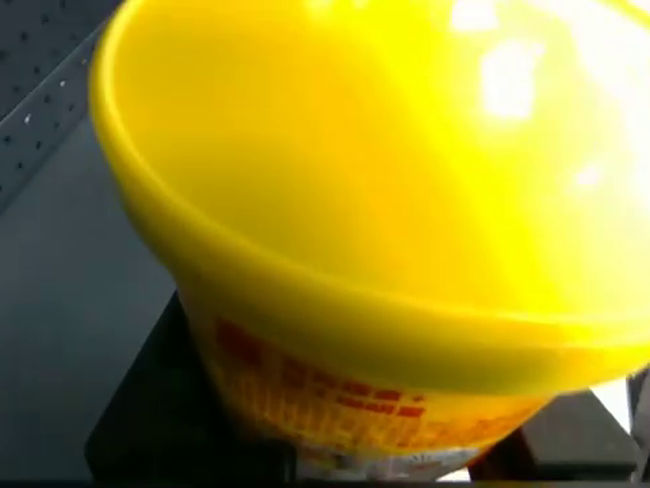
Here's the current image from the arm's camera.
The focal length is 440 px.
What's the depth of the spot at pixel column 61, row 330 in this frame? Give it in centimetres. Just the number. 25.6
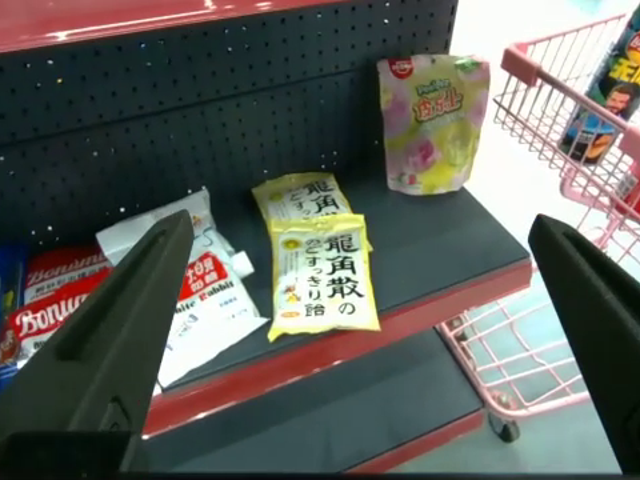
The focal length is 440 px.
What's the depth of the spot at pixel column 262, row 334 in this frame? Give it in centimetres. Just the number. 52.1
